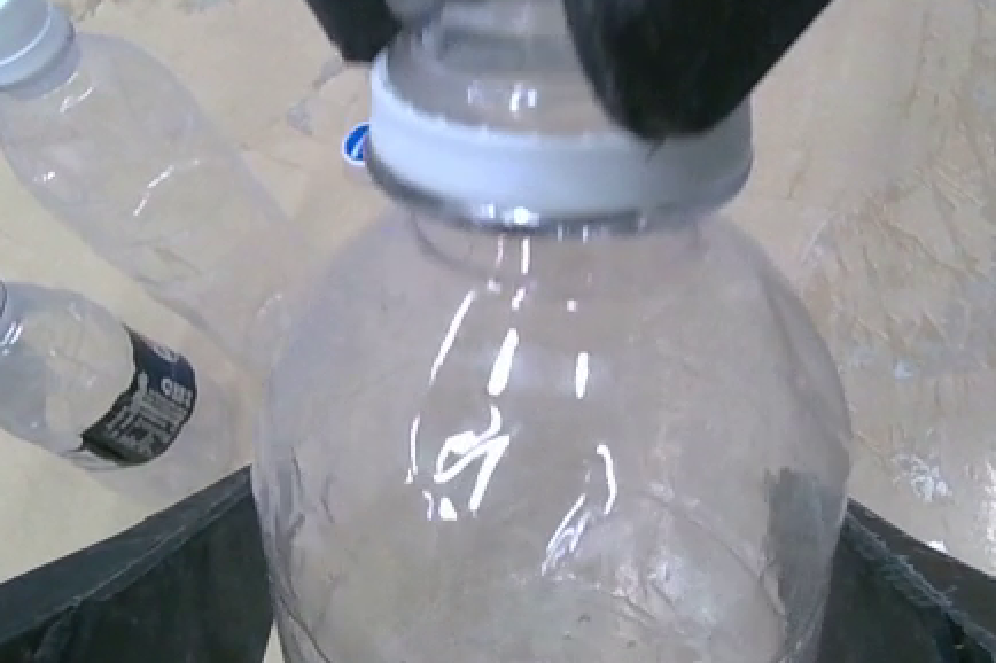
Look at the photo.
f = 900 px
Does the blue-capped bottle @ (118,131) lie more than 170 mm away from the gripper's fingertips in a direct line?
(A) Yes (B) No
A
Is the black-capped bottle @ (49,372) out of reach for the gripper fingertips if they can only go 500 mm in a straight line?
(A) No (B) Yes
A
